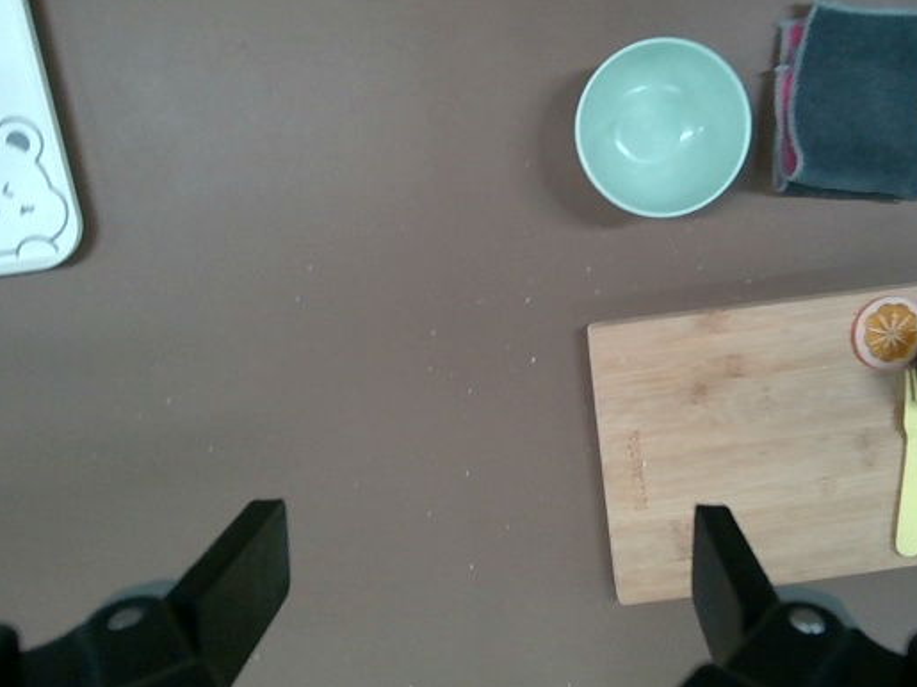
Input: What is the remaining forward travel for the fingers to reach the cutting board at x=770, y=428?
A. 56.4 centimeters
B. 86.7 centimeters
C. 36.7 centimeters
Output: C. 36.7 centimeters
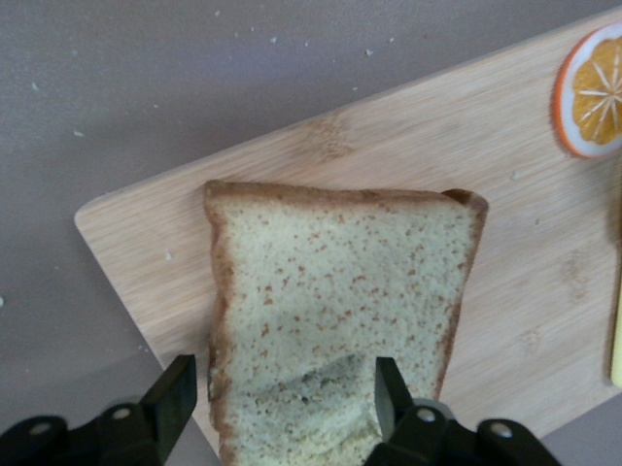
Input: What is the remaining forward travel for the fingers to reach the orange slice at x=595, y=90?
A. 3.8 centimeters
B. 2.0 centimeters
Output: B. 2.0 centimeters
